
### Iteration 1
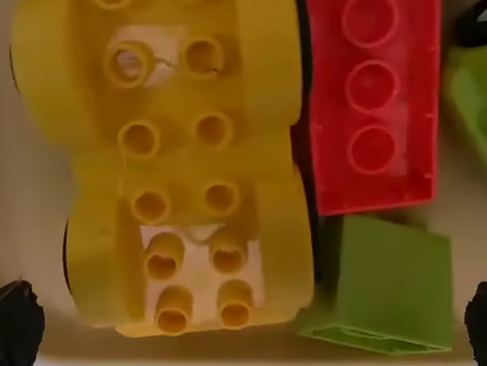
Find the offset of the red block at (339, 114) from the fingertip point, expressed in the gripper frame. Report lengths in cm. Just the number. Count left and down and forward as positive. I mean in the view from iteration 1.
(-2.2, -3.2, +3.3)

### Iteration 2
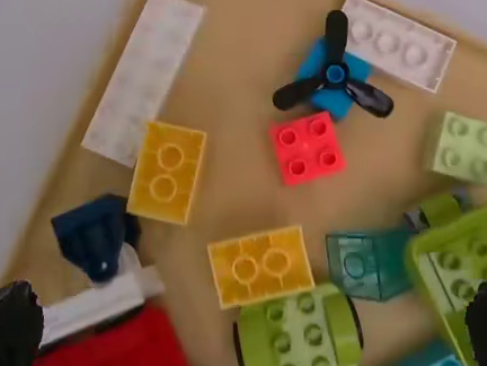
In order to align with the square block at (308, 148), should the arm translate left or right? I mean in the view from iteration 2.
right
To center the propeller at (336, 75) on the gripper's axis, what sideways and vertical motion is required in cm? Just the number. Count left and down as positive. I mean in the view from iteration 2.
(-4.4, -0.7)
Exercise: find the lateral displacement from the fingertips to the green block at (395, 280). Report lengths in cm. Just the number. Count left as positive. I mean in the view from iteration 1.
-3.7
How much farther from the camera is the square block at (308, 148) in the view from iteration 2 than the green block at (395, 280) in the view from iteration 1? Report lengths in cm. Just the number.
11.4
